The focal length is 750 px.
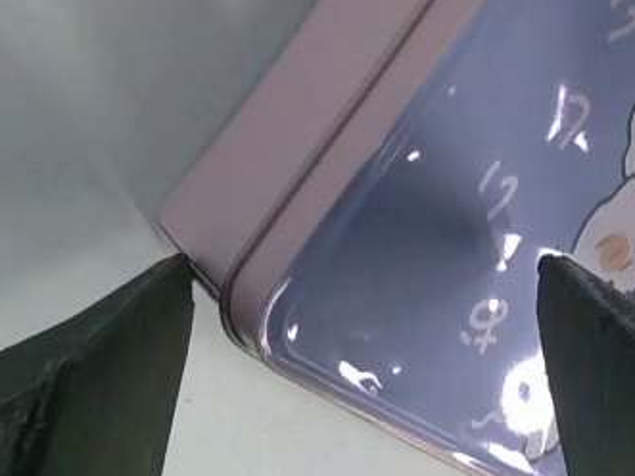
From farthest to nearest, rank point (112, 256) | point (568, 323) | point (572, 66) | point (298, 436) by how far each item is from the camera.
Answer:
point (298, 436)
point (112, 256)
point (572, 66)
point (568, 323)

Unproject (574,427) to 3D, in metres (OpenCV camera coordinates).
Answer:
(0.042, 0.031, 0.122)

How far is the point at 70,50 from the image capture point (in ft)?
0.475

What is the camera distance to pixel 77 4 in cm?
14.3

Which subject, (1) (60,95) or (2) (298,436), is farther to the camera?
(2) (298,436)

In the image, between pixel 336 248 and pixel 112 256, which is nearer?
pixel 336 248

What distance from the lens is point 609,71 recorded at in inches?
5.90

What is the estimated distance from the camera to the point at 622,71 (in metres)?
0.152

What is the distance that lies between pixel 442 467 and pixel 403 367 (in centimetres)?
11.7

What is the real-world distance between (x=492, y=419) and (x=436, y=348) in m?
0.030

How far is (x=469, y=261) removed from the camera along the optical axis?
15.1cm

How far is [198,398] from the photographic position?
19.2 centimetres

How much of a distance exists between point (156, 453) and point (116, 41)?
0.078 metres

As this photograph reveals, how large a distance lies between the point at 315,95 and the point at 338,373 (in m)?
0.054

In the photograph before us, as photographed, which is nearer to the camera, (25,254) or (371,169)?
(371,169)

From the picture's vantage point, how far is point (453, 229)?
5.71 inches

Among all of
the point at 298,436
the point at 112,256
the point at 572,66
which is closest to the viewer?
the point at 572,66

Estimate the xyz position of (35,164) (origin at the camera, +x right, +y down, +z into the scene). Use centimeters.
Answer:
(-5.5, -1.5, 15.0)

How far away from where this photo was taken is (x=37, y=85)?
5.70 inches

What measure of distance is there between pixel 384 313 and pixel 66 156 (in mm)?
71

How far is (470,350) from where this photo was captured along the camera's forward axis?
0.161 metres

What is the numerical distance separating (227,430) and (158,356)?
7.8cm

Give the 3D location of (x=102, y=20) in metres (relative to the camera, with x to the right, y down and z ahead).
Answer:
(-0.042, -0.042, 0.146)
